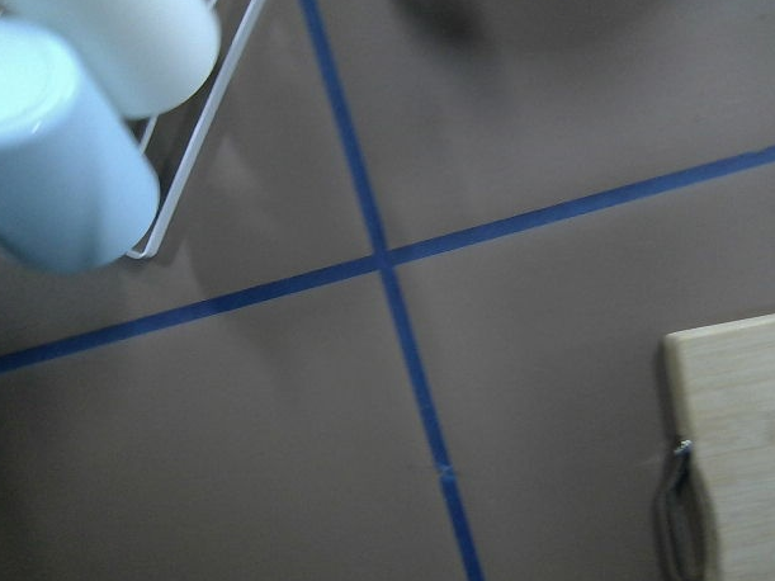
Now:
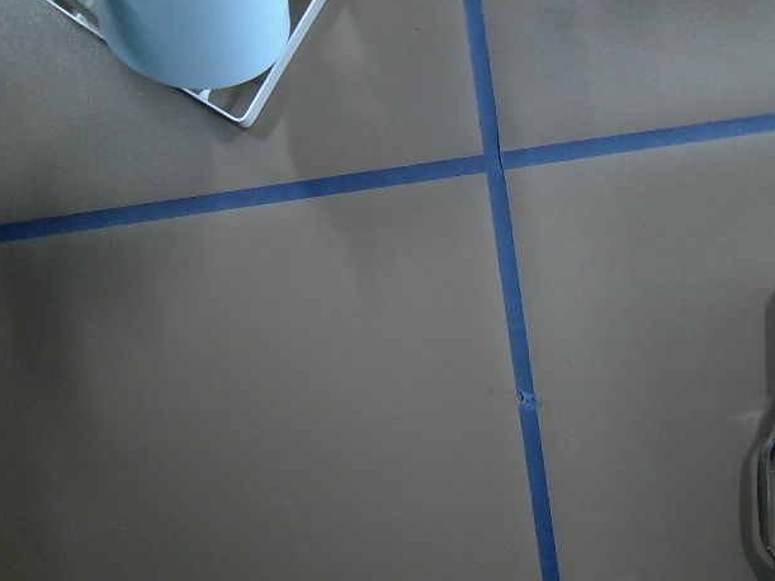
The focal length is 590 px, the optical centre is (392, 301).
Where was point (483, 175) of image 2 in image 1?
[377, 273]
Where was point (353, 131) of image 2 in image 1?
[251, 248]
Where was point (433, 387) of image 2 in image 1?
[356, 473]
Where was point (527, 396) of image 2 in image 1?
[444, 468]
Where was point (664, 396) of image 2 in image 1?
[569, 453]
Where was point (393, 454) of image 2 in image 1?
[328, 540]
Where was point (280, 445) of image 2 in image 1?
[222, 546]
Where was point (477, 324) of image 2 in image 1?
[389, 409]
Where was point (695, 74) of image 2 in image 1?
[557, 156]
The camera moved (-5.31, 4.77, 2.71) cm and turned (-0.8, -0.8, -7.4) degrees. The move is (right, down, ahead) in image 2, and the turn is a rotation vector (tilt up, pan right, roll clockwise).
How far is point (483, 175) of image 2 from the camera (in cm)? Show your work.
Match in image 1: (377, 273)
Lens distortion: small
Without the rotation = (377, 273) rotated by (0.8, 0.8, 7.4) degrees = (389, 264)
Disparity in x = 389 - 483 = -94 px
Pixels from centre = 389 - 392 = -3 px
Depth = (focal length × move right - pixels from centre × move ahead) / disparity = (590 × (-5.31) - (-3) × 2.71) / (-94) = (-3132.9 - (-8.13)) / (-94) = -3124.77 / (-94) = 33.2 cm
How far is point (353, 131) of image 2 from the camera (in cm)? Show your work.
Match in image 1: (251, 248)
Lens distortion: small
Without the rotation = (251, 248) rotated by (0.8, 0.8, 7.4) degrees = (268, 223)
Disparity in y = 223 - 131 = 92 px
Pixels from centre = 223 - 301 = -78 px
Depth = (focal length × move down - pixels from centre × move ahead) / disparity = (590 × 4.77 - (-78) × 2.71) / 92 = (2814.3 - (-211.38)) / 92 = 3025.68 / 92 = 32.9 cm
